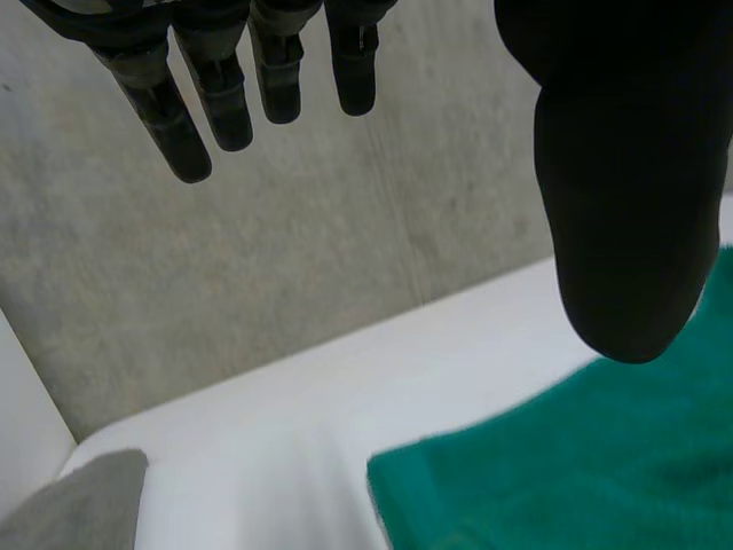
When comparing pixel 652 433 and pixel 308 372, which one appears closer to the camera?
pixel 652 433

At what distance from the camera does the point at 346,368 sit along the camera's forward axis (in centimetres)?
61.8

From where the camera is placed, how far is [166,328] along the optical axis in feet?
2.183

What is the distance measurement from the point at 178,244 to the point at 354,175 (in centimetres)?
27.8

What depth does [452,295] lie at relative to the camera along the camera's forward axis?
0.768 metres

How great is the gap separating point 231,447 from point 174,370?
230mm

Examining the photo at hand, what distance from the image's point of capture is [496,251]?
0.780m

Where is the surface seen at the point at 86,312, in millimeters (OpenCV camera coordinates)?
(-398, 47, 632)

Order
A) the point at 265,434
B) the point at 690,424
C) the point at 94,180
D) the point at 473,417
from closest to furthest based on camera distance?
the point at 690,424 < the point at 473,417 < the point at 265,434 < the point at 94,180

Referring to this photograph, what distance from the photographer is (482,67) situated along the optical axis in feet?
2.307

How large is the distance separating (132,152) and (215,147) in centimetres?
10.9

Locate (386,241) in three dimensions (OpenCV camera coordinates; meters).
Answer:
(0.031, -0.061, 0.725)

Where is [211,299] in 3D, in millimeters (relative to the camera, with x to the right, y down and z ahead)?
(-234, 31, 673)

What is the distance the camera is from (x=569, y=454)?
0.350 m

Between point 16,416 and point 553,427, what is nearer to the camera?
point 553,427

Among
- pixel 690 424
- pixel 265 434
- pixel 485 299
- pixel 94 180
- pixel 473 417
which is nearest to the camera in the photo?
pixel 690 424

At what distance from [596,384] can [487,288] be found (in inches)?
13.61

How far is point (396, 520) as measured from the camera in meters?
0.324

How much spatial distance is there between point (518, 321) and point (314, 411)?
0.291m

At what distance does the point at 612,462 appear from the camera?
0.329m

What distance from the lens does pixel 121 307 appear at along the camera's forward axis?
0.643 metres

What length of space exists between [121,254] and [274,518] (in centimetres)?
43.4

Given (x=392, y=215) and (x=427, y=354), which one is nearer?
(x=427, y=354)
